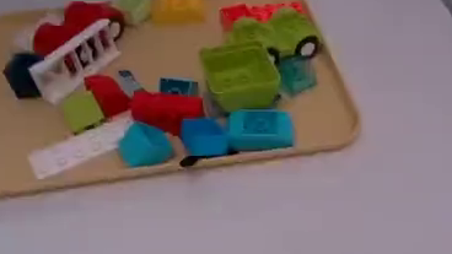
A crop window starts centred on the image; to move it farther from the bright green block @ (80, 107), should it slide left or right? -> right
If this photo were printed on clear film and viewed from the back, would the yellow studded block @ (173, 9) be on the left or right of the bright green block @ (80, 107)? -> left
